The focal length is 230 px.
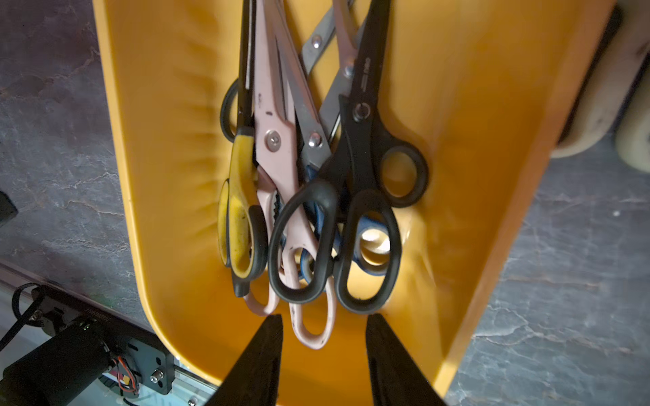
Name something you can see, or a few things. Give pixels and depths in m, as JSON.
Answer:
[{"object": "scissors", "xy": [309, 175], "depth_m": 0.137}]

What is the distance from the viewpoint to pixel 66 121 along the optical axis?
0.20 metres

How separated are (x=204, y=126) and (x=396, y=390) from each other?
15.9 centimetres

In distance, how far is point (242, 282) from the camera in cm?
14.0

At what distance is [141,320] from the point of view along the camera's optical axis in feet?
0.83

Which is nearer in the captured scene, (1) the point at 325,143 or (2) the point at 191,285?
(1) the point at 325,143

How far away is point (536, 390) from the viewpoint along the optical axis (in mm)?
157

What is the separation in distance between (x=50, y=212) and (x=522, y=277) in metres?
0.42

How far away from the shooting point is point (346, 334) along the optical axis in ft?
0.52

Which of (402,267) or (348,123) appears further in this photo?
(402,267)

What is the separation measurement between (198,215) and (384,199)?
0.406 ft

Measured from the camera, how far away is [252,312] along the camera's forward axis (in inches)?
6.55

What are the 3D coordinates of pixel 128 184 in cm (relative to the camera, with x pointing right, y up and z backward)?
(-9.5, 0.7, -11.2)

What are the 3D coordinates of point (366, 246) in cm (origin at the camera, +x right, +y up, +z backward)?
(3.0, -2.9, -15.2)

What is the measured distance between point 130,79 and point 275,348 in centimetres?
12.9

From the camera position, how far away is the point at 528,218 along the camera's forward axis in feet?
0.42

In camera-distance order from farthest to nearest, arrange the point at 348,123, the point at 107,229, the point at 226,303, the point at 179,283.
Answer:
the point at 107,229
the point at 226,303
the point at 179,283
the point at 348,123

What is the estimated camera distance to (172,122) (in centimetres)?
12.9
